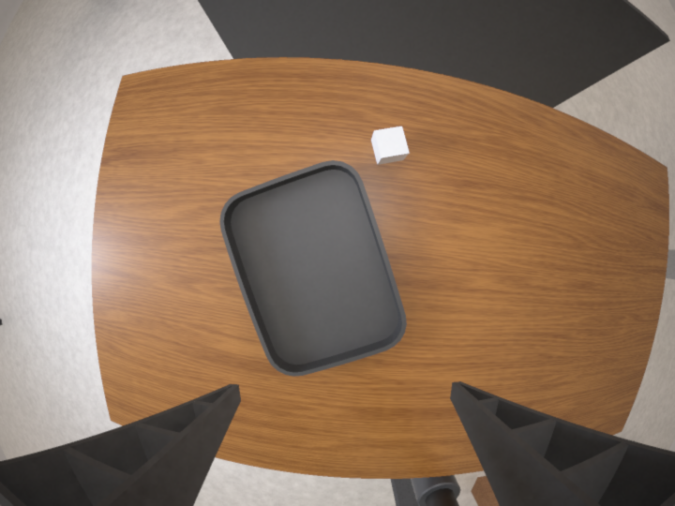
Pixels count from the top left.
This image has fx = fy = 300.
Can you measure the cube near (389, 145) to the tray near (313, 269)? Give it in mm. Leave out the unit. 199
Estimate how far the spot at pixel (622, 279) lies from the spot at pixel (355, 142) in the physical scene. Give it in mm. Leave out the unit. 610
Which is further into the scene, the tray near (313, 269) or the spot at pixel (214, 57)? spot at pixel (214, 57)
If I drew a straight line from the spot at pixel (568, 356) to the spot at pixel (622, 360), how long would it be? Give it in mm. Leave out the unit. 214
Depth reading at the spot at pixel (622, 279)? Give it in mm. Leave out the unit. 419
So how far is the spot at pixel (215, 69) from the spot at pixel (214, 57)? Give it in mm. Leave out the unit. 1245
